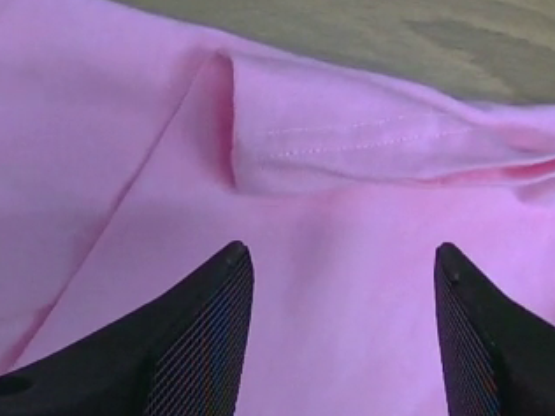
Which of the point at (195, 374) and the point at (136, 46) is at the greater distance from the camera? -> The point at (136, 46).
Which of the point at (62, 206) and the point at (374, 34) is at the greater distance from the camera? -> The point at (374, 34).
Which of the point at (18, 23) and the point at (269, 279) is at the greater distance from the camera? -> The point at (269, 279).
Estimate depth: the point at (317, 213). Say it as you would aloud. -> Nine inches.
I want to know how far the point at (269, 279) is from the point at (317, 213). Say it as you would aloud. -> One inch.
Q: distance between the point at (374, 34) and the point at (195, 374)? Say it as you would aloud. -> Six inches.
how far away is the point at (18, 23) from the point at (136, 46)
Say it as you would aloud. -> One inch.
